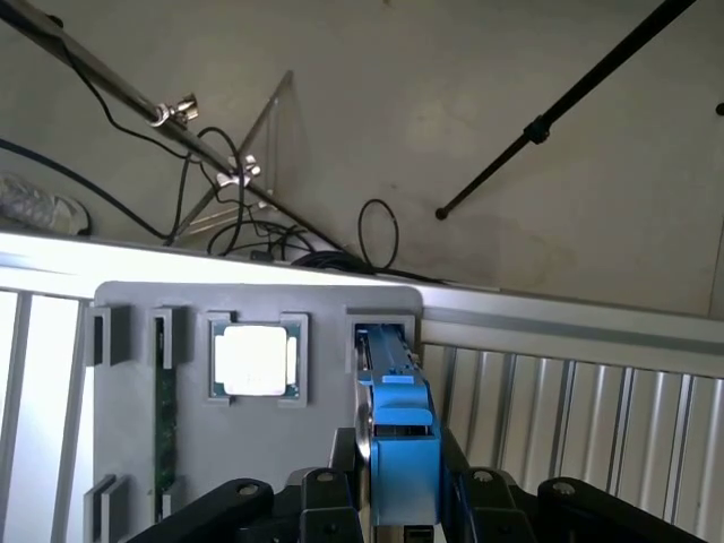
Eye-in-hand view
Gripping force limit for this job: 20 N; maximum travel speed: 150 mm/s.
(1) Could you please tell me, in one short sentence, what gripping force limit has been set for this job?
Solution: The gripping force limit is set to 20 N.
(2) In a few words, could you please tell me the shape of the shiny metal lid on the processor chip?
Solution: Roughly square and flat.
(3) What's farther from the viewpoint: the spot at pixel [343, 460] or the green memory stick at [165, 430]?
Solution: green memory stick at [165, 430]
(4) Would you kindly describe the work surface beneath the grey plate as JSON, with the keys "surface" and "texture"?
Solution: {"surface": "pale metallic-looking bench or table", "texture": "ridged with parallel grooves"}
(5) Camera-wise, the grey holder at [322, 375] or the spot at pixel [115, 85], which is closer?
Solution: grey holder at [322, 375]
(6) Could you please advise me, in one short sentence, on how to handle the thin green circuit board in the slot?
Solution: Please hold it gently by its edges and avoid touching any contacts or components.
